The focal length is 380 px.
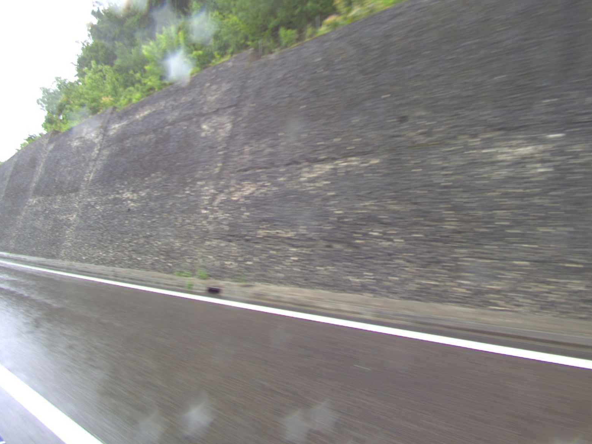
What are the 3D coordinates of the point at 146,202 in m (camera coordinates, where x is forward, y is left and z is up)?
(13.15, 5.31, 0.65)

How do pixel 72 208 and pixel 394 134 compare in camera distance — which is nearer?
pixel 394 134

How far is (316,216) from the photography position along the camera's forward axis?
8.41 metres

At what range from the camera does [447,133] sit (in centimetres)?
720

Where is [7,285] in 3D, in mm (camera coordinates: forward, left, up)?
(10139, 8115, -1741)

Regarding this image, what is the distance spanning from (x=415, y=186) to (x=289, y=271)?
10.3ft

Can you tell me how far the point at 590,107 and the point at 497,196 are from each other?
5.65 ft

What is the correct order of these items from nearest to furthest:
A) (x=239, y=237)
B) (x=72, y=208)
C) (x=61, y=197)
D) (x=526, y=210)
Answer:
(x=526, y=210)
(x=239, y=237)
(x=72, y=208)
(x=61, y=197)

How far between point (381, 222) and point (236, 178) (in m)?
4.56

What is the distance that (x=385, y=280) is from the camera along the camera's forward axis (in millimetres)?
7080

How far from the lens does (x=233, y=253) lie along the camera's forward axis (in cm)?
972

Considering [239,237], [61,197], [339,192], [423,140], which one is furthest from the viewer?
[61,197]

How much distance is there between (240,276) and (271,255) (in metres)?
1.01

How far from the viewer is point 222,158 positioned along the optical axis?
36.2 ft

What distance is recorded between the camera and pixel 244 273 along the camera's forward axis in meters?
9.20

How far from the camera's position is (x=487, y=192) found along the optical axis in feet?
21.3

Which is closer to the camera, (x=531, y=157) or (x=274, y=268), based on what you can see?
(x=531, y=157)

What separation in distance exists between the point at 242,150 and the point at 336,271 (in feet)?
15.2

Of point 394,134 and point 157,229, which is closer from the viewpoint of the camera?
point 394,134

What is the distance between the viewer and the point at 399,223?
7.26 m

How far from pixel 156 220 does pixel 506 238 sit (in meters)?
9.97

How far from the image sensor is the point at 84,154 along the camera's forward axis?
18690 millimetres

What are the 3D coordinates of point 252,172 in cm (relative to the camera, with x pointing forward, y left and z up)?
(1017, 116, 130)
